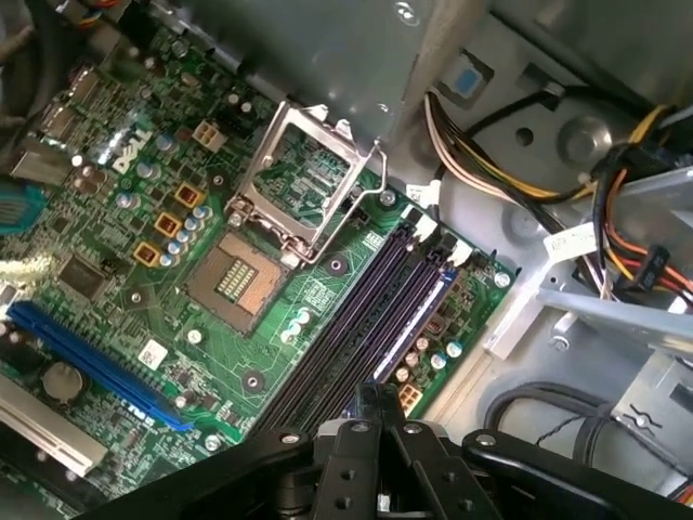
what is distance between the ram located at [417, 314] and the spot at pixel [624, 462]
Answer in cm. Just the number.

14.7

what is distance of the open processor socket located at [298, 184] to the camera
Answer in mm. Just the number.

220

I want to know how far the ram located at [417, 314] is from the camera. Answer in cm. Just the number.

21.0

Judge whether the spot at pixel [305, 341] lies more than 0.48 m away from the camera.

No.

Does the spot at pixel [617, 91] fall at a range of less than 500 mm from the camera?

Yes.

